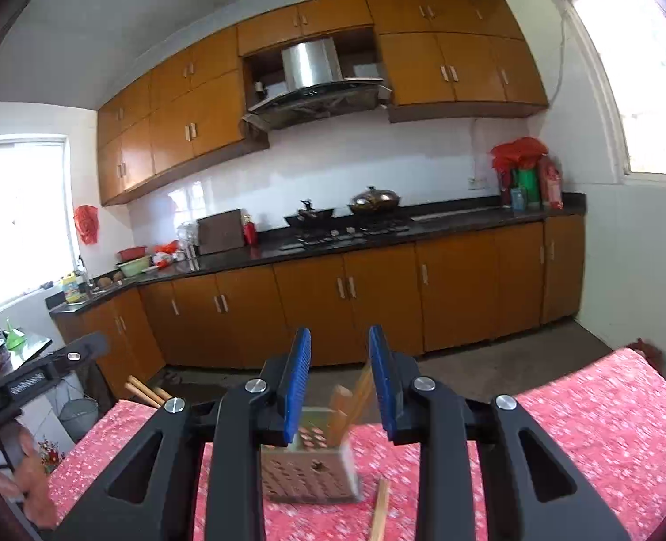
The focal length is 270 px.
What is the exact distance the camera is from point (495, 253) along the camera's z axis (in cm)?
126.3

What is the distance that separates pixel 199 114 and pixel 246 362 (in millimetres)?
1671

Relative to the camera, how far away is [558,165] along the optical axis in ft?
4.181

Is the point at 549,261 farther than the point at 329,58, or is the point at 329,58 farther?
the point at 329,58

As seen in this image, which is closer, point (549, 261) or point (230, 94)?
point (549, 261)

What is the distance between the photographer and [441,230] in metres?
1.276

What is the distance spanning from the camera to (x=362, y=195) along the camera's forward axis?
150.0cm

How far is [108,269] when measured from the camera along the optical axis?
1.808 meters

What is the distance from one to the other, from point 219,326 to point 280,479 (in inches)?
58.81

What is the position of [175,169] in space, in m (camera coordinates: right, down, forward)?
(-1.138, -0.717, 1.632)

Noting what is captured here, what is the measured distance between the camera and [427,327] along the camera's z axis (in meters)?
1.430

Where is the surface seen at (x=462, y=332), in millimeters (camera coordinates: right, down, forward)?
(737, 360, 1415)

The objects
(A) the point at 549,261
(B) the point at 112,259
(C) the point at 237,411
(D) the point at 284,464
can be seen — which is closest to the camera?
(C) the point at 237,411

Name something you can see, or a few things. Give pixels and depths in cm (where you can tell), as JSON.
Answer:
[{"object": "red floral tablecloth", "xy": [606, 420]}, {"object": "perforated beige utensil holder", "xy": [310, 472], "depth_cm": 23.8}]

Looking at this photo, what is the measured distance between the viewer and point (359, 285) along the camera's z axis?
4.612ft

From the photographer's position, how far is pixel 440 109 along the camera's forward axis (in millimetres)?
1389

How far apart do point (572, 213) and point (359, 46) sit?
1.787m

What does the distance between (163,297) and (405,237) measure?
1588 mm
